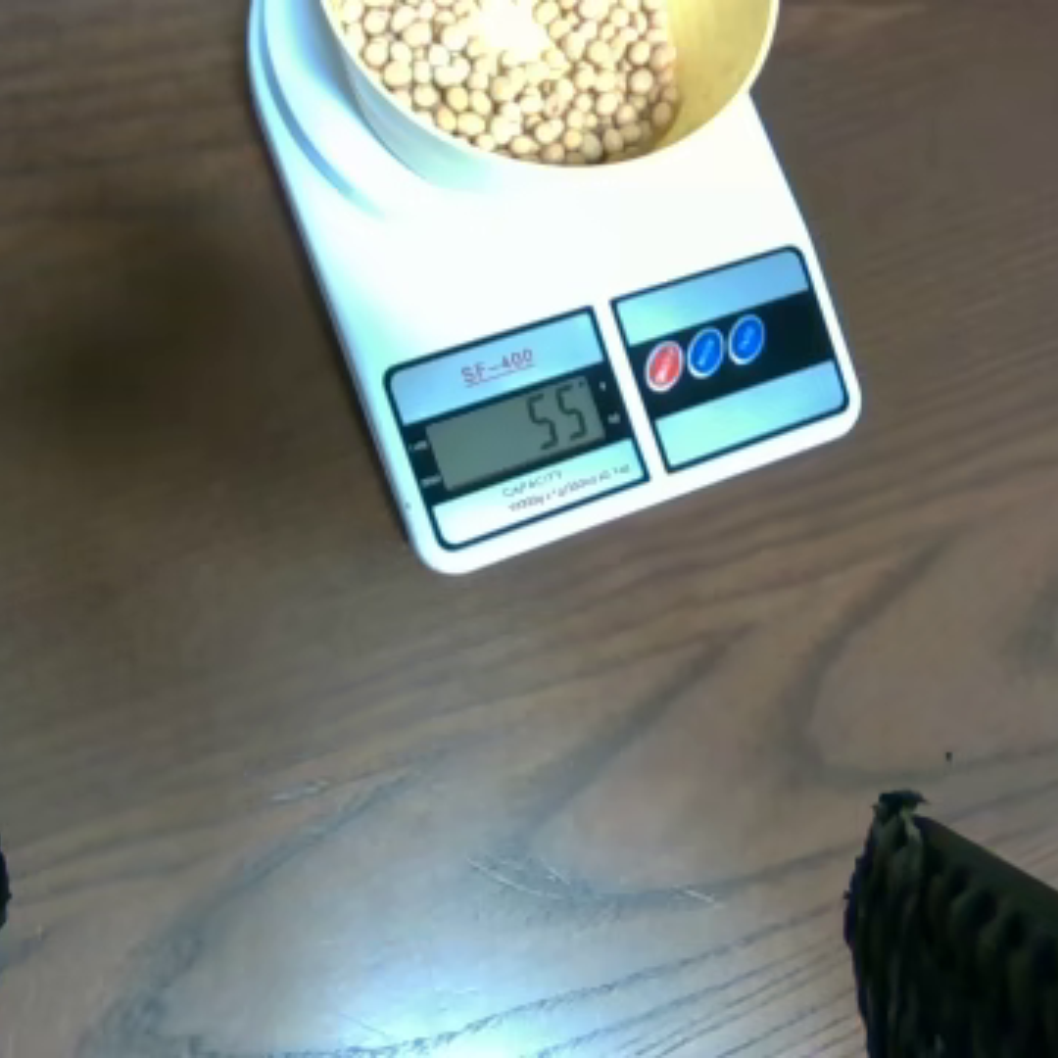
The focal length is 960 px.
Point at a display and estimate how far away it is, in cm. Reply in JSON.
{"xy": [539, 424], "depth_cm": 27.9}
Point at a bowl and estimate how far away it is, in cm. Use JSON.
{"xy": [715, 89], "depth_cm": 24.5}
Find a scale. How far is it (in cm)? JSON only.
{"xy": [598, 357], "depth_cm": 28.4}
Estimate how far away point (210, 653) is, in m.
0.272
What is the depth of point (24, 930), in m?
0.253
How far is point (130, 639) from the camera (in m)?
0.269
